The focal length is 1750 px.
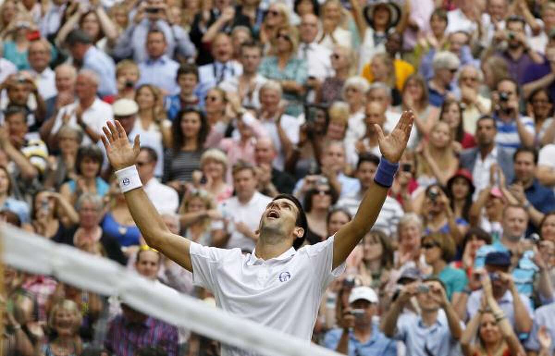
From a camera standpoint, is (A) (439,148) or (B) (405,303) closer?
(B) (405,303)

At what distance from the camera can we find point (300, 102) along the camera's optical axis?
18.3m

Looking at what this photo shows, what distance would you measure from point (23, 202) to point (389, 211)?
10.9ft

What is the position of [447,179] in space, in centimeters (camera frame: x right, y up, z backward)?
(164, -1, -1691)

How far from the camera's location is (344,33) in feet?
64.4

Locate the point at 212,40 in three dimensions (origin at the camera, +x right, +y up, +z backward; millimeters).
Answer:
(-706, 1501, -19203)

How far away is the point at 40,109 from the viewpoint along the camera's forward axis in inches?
699

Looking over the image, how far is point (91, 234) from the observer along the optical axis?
15.4 meters

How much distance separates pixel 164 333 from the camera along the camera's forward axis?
8.00 metres

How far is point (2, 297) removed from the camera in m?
7.77

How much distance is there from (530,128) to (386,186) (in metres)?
8.73

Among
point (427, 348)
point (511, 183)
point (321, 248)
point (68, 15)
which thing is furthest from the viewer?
point (68, 15)

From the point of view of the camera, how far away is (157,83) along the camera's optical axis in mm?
18703

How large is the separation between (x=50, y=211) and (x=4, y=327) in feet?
25.9

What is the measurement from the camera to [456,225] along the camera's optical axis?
16.0m

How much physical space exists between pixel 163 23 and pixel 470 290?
605 centimetres

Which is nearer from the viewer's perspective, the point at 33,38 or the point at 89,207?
the point at 89,207

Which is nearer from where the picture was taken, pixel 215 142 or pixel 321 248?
pixel 321 248

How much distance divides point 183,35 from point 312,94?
1.96 metres

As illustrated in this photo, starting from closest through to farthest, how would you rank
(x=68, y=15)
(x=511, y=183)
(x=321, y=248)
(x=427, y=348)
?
(x=321, y=248), (x=427, y=348), (x=511, y=183), (x=68, y=15)

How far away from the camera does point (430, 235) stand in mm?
15383

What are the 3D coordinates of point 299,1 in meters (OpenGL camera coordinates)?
(0.25, 2.01, -19.95)

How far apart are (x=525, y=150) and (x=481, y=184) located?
59 centimetres
